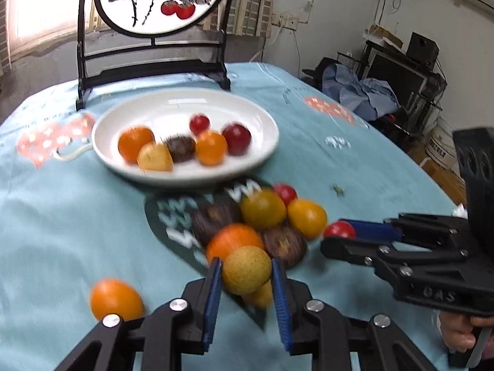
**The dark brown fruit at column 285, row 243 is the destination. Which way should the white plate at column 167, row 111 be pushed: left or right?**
Right.

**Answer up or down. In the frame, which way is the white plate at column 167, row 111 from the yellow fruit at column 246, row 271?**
Up.

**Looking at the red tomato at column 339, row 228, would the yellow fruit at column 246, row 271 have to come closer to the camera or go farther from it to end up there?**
Farther.

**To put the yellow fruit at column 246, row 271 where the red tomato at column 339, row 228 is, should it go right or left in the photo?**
Right.

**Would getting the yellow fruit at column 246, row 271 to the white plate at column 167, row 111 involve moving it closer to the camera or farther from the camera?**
Farther.

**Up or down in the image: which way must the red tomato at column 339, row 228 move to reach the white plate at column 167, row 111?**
Up.

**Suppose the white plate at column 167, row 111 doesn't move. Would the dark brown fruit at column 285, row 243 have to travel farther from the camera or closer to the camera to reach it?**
Farther.

